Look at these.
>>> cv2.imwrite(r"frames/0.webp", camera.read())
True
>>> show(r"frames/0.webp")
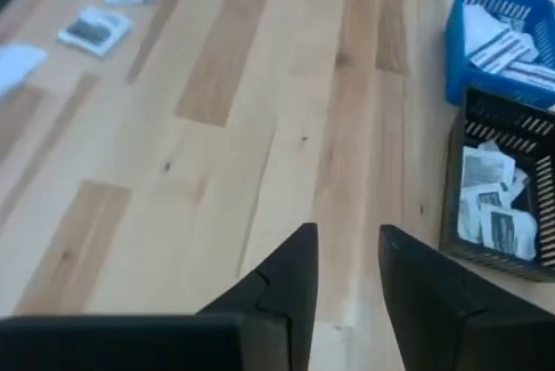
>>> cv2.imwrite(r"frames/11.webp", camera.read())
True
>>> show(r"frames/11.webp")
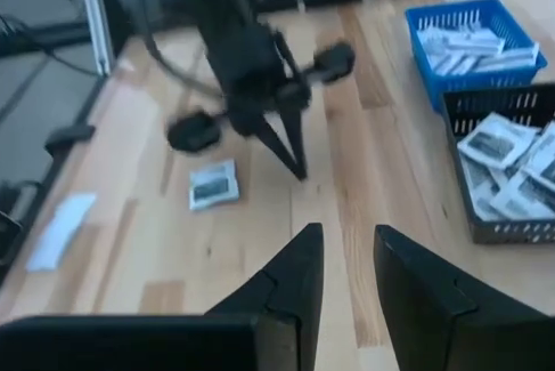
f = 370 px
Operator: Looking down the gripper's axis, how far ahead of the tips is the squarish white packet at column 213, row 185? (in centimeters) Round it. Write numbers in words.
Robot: twenty-six centimetres
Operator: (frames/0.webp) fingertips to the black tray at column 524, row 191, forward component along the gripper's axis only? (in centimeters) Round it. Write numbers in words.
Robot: twenty-one centimetres
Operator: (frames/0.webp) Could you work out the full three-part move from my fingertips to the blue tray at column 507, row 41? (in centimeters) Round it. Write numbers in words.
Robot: right nineteen centimetres, up five centimetres and forward thirty-one centimetres
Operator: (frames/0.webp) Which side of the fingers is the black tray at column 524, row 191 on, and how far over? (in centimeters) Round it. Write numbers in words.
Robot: right eighteen centimetres
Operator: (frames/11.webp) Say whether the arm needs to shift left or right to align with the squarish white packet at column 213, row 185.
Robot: left
